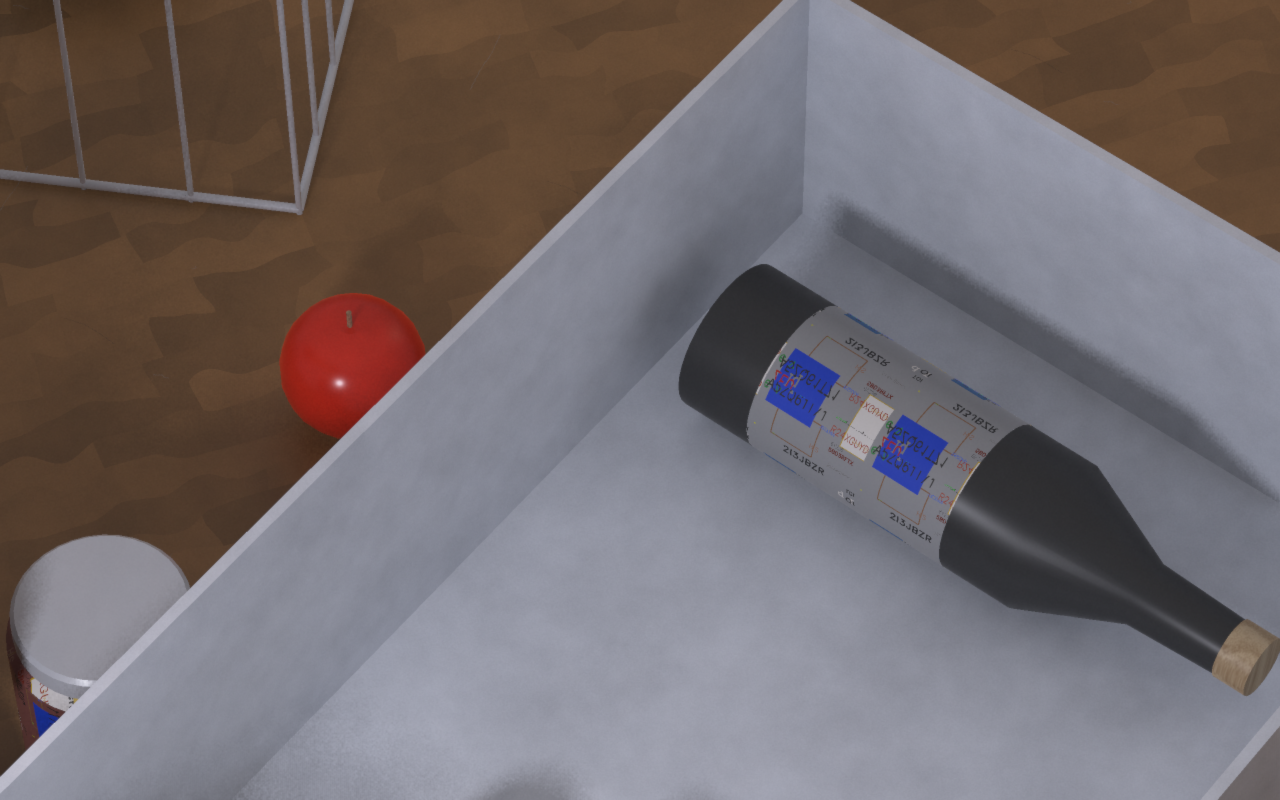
By my estimate, the bottle seen at (947, 471) is 234 centimeters from the camera.
The straight-line distance between the bottle seen at (947, 471) and the surface at (1020, 613) is 8 centimeters.
The distance between the lens and the surface at (1037, 750) is 233 centimeters.
Measured point to point, the surface at (1037, 750) and the surface at (905, 627) are 9 centimeters apart.
The camera's distance to the surface at (825, 14) comes out to 239 centimeters.
From the lens, the surface at (836, 102) is about 243 centimeters away.
